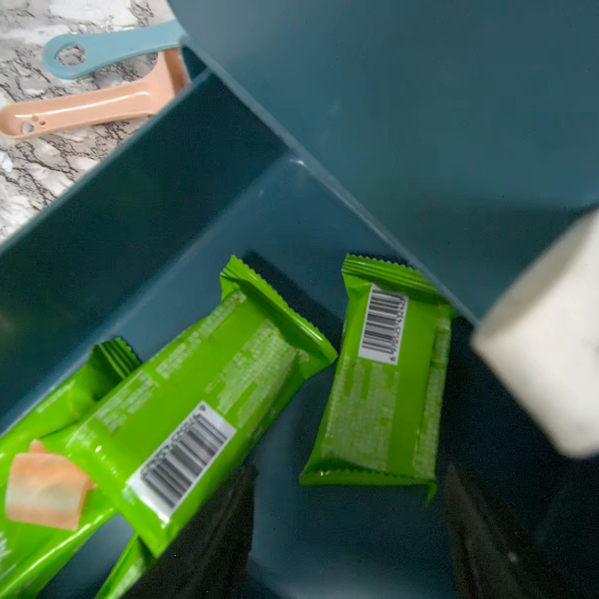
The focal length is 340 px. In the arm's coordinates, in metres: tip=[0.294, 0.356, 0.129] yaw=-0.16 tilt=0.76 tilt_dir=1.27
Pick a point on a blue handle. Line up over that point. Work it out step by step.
Blue handle: pixel (109, 48)
Spot straight below the gripper: (339, 479)
Offset right in the picture ≈ -0.146 m
Offset up in the picture ≈ 0.225 m
Picture right, in the arm's axes = (cos(yaw), sin(yaw)) = (cos(-0.16), sin(-0.16)) = (0.987, -0.159)
Picture up, in the arm's axes = (-sin(yaw), cos(yaw)) = (0.159, 0.987)
Move = offset right × picture right + offset up × picture up = -0.146 × (0.987, -0.159) + 0.225 × (0.159, 0.987) = (-0.108, 0.245) m
Target = tip + move = (0.294, 0.356) + (-0.108, 0.245) = (0.186, 0.601) m
Distance to move = √((-0.108)² + 0.245²) = 0.268 m
Lined up before the move (within 0.02 m)? 0.268 ≥ 0.02, so no
